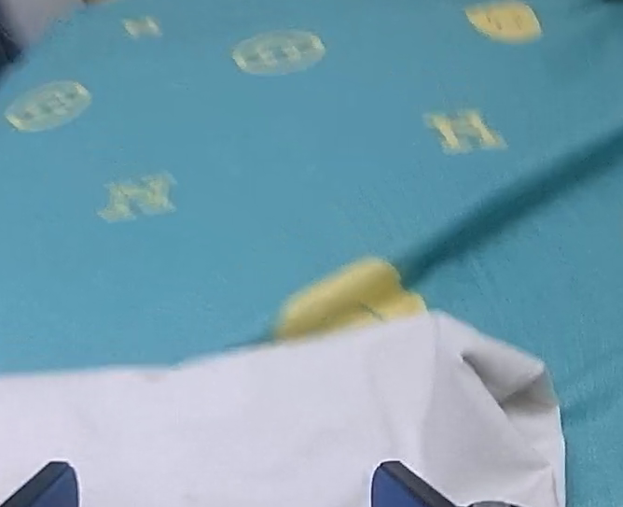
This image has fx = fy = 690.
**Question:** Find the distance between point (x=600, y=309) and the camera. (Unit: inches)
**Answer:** 11.4 in

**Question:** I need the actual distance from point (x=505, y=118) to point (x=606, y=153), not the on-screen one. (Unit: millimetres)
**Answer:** 69 mm

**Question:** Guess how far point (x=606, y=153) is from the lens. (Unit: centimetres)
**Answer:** 39.2 cm

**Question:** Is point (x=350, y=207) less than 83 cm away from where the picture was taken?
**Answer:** yes

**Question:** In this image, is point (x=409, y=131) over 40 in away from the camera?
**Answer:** no

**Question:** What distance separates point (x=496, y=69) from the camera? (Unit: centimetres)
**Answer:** 49.3 cm

